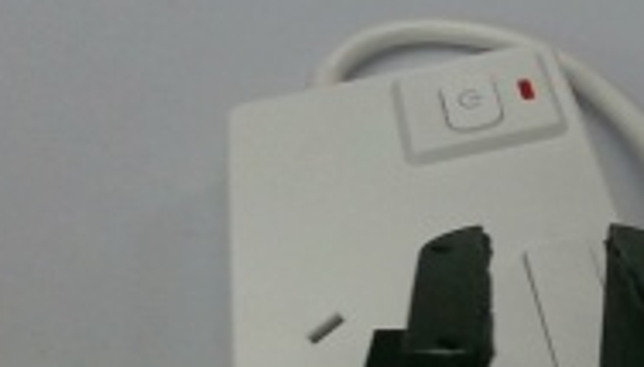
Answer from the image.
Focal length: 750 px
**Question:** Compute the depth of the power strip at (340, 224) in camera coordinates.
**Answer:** 16.8 centimeters.

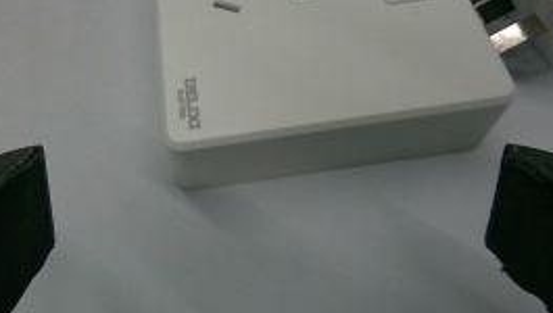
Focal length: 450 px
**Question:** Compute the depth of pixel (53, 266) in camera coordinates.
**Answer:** 11.5 centimeters.

